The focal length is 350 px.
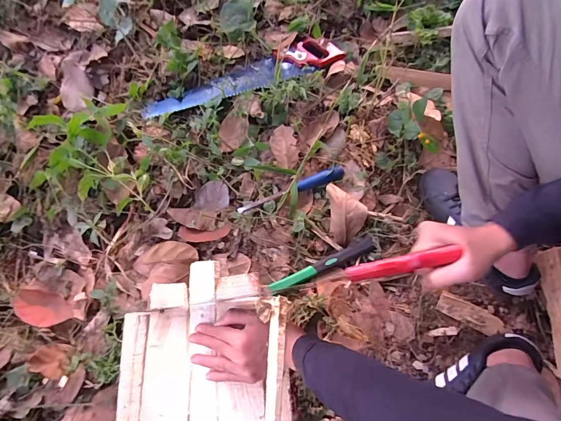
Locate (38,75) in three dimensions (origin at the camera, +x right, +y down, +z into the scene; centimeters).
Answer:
(-55.9, -31.4, 80.8)

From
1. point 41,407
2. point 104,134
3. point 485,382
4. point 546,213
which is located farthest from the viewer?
point 104,134

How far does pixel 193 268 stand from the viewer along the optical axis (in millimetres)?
578

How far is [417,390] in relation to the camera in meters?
0.338

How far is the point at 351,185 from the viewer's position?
703 millimetres

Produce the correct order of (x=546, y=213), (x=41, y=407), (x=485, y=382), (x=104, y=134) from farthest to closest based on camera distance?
(x=104, y=134) → (x=41, y=407) → (x=485, y=382) → (x=546, y=213)

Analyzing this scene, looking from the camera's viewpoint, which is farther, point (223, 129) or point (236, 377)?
point (223, 129)

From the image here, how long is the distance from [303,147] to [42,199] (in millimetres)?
545

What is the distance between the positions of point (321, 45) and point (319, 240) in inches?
18.28

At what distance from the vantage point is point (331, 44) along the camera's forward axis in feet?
2.585

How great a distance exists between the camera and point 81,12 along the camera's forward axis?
0.807 metres

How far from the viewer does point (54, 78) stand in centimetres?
81.1

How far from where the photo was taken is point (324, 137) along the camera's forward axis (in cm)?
74.7

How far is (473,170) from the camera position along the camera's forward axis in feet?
1.730

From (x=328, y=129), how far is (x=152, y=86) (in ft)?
1.293

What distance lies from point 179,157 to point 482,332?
65.7 centimetres

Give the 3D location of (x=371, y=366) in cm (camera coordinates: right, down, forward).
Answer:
(10.2, 17.1, 39.3)

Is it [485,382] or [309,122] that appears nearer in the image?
[485,382]

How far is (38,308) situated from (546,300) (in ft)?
2.949

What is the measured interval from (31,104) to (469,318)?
1051 mm

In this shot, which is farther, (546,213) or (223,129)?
(223,129)

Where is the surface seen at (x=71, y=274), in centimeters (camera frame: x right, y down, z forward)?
(-38.7, 11.6, 67.2)

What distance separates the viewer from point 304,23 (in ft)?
2.315
